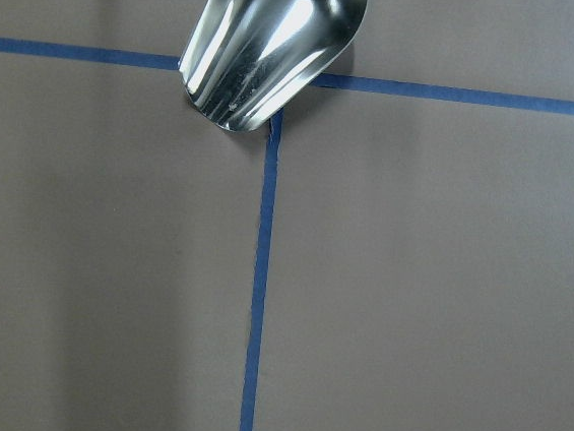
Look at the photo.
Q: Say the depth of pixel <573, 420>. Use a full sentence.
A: The depth of pixel <573, 420> is 37.6 cm.
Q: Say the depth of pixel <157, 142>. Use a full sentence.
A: The depth of pixel <157, 142> is 34.8 cm.
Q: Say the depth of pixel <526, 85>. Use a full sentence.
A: The depth of pixel <526, 85> is 36.3 cm.
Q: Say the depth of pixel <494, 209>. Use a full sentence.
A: The depth of pixel <494, 209> is 36.5 cm.
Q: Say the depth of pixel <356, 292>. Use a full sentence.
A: The depth of pixel <356, 292> is 36.1 cm.
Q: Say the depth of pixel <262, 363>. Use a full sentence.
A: The depth of pixel <262, 363> is 35.9 cm.
